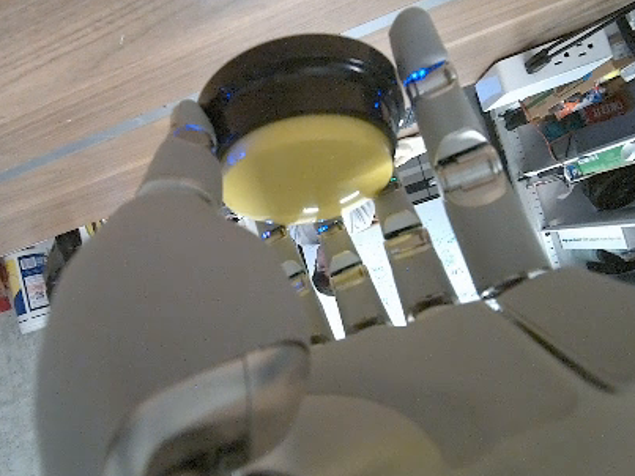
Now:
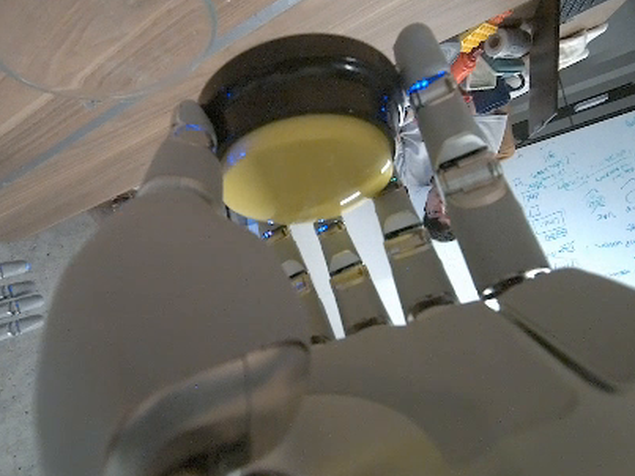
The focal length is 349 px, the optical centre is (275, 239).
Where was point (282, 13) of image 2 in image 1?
[134, 129]
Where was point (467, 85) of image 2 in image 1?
hidden
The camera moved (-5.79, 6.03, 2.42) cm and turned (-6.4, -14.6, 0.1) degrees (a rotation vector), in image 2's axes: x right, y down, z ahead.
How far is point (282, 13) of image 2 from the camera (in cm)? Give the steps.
Match in image 1: (134, 129)
Lens distortion: small, but non-square pixels can throw off triangulation
Depth ≈ 34.3 cm
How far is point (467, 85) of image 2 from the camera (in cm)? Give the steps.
Match in image 1: hidden, so can't triangulate
Depth ≈ 81.9 cm
